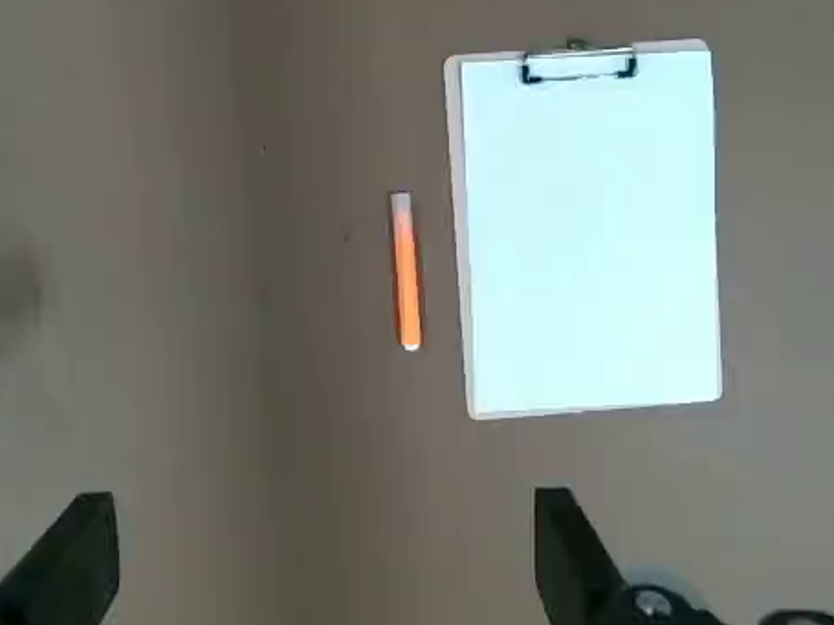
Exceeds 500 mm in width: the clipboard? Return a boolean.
False
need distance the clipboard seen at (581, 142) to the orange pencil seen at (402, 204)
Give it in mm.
161 mm.
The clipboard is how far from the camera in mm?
599 mm.
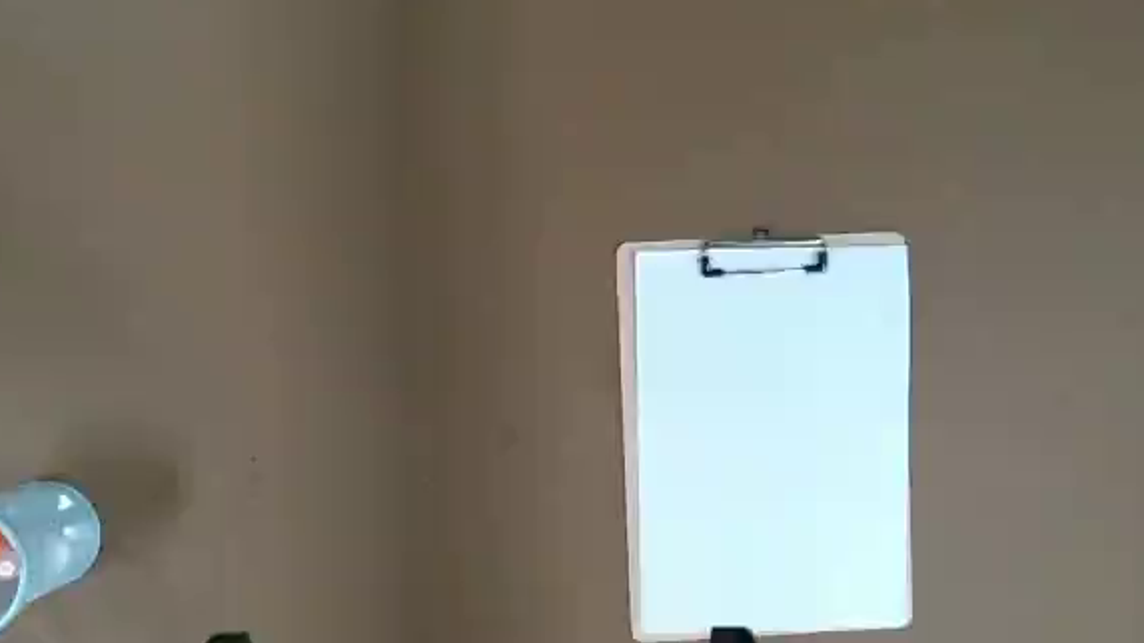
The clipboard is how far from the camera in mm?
598 mm.
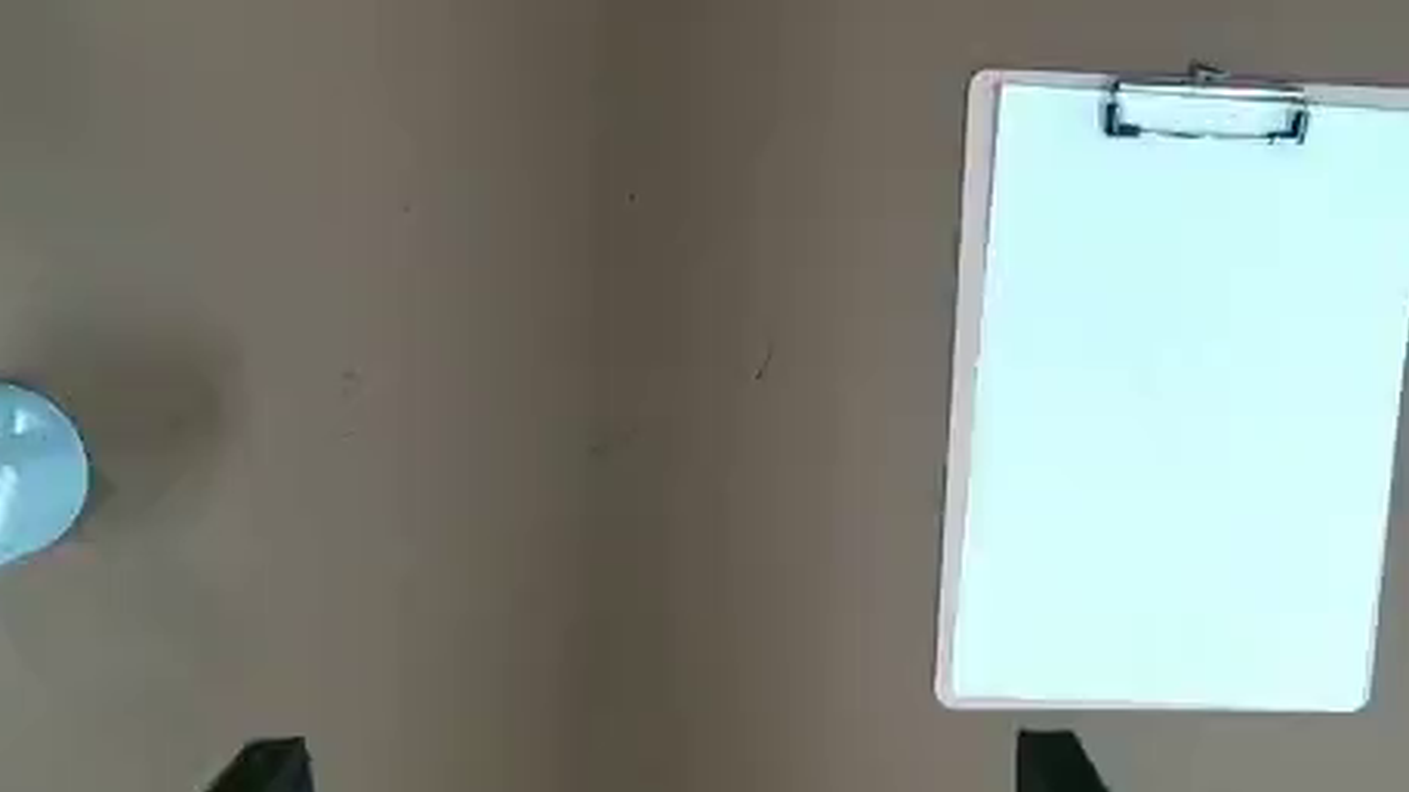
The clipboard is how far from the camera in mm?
572 mm.
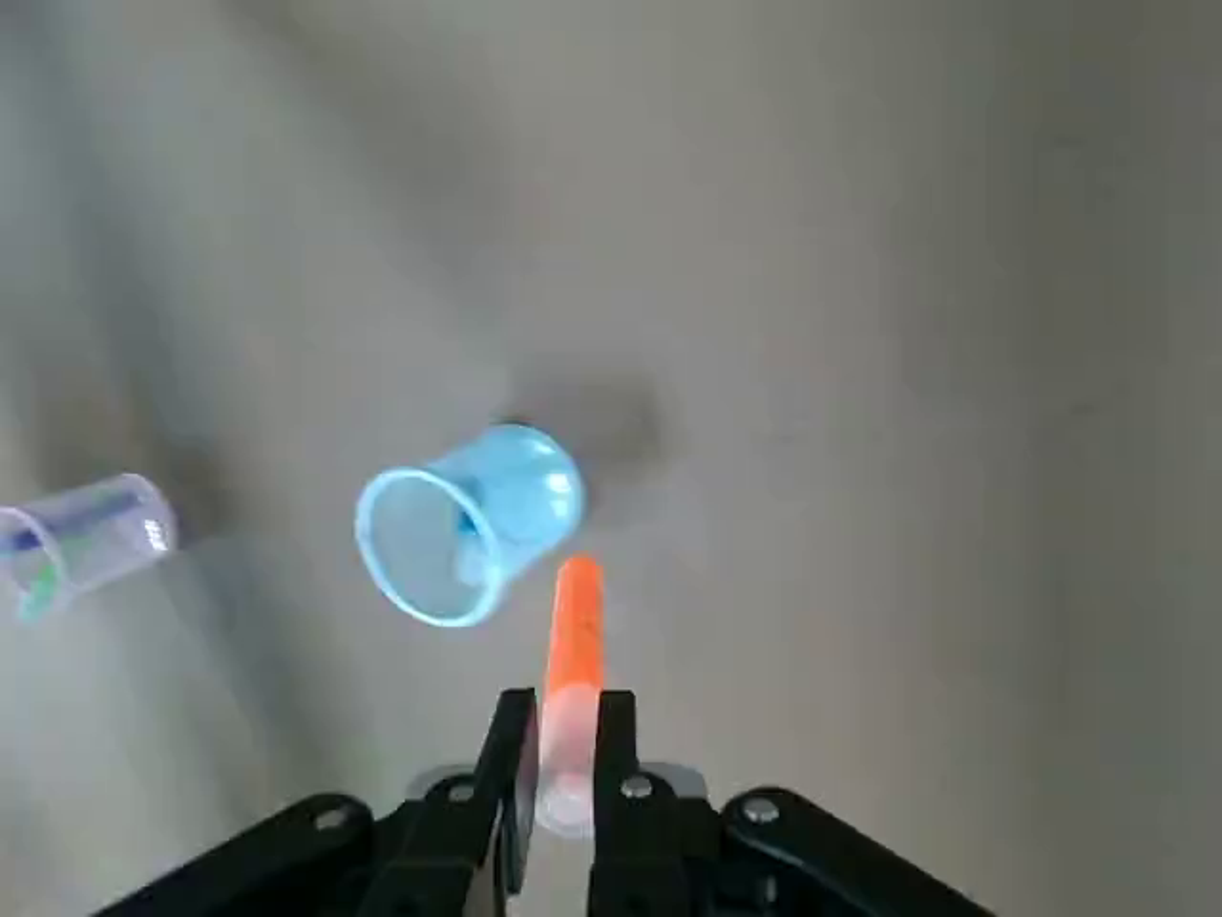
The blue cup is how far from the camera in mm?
426 mm.
